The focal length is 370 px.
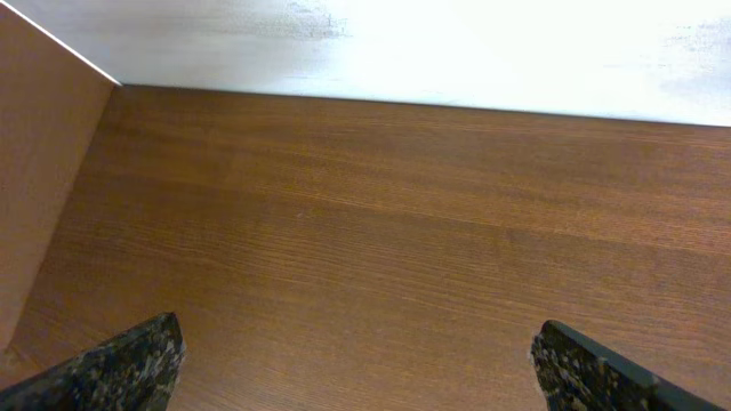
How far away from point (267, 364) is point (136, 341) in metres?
0.395

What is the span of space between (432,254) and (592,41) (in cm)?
26.4

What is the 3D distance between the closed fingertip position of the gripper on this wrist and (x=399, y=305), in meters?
0.340

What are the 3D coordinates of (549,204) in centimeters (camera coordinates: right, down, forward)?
(21.1, -0.2, 42.6)

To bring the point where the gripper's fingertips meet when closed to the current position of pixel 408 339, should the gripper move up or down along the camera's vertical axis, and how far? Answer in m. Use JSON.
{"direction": "down", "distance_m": 0.114}

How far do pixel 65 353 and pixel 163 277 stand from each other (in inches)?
6.32

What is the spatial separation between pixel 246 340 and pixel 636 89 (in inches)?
20.47

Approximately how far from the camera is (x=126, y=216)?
0.528 metres

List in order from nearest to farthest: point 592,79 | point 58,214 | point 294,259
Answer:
point 592,79, point 294,259, point 58,214

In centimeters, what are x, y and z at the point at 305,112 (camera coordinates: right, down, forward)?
(-8.6, -13.3, 52.4)

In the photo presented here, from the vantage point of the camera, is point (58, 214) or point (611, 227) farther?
point (58, 214)

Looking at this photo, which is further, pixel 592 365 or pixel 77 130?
pixel 77 130

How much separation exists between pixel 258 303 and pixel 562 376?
416 millimetres

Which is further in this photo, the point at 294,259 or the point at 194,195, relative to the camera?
the point at 194,195

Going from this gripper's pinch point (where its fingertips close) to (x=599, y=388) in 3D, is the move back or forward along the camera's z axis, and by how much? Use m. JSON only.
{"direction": "back", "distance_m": 0.020}

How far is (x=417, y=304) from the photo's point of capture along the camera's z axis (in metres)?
0.421

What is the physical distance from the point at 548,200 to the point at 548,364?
0.375 metres

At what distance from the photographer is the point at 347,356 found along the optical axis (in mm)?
418

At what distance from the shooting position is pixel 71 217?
21.46 inches

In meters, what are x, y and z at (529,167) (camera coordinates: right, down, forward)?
(0.195, -0.047, 0.442)

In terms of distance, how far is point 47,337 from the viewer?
495 millimetres

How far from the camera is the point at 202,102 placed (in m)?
0.563

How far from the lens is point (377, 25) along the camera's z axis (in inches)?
14.73

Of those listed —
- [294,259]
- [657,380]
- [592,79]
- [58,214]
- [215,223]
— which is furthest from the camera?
[58,214]

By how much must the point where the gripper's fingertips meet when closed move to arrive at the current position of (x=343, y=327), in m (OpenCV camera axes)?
(-0.026, 0.105, 0.333)

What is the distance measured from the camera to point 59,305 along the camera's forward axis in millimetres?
505

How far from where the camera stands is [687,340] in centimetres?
36.4
